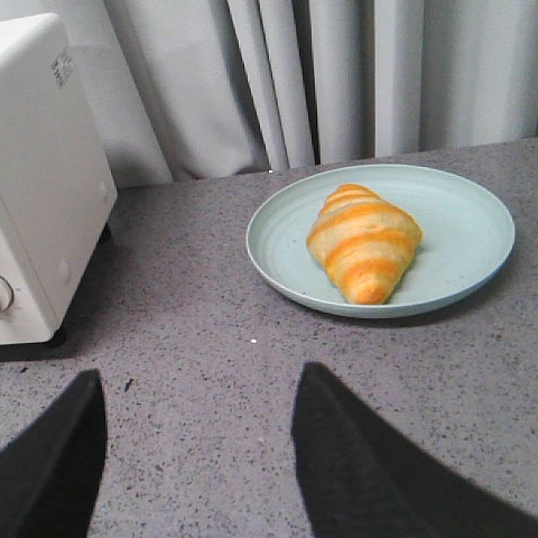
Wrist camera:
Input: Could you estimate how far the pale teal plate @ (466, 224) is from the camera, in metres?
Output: 0.448m
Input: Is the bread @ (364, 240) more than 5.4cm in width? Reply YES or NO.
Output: YES
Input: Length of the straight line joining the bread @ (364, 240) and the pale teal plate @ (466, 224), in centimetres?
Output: 10.7cm
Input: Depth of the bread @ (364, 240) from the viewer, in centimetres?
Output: 40.2cm
